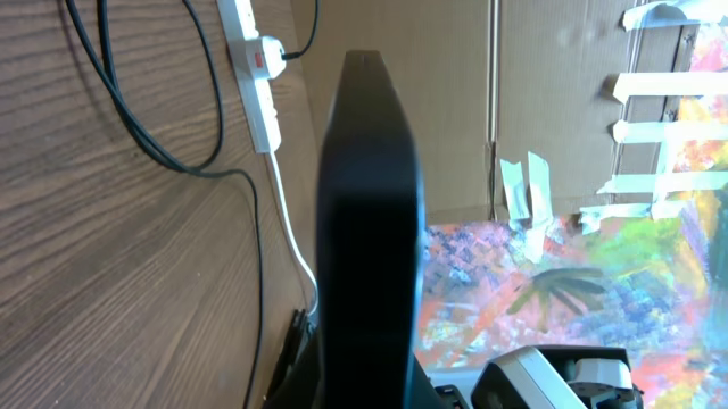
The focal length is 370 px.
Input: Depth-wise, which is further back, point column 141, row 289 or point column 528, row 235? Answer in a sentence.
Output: Seen from the camera, of point column 141, row 289 and point column 528, row 235 the further one is point column 528, row 235.
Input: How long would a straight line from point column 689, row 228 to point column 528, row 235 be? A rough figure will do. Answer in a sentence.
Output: The 3D distance between point column 689, row 228 and point column 528, row 235 comes to 46 centimeters.
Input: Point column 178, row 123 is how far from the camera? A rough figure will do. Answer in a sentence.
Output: Along the camera's viewing axis, point column 178, row 123 is 34 centimeters out.
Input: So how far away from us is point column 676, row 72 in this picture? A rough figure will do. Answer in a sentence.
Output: From the lens, point column 676, row 72 is about 86 centimeters away.
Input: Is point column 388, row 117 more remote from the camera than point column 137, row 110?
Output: No.
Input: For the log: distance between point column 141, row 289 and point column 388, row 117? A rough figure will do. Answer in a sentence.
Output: A string stretched from point column 141, row 289 to point column 388, row 117 would measure 29 centimeters.
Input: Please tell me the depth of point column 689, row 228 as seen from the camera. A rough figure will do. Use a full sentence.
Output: The distance between the camera and point column 689, row 228 comes out to 104 centimeters.
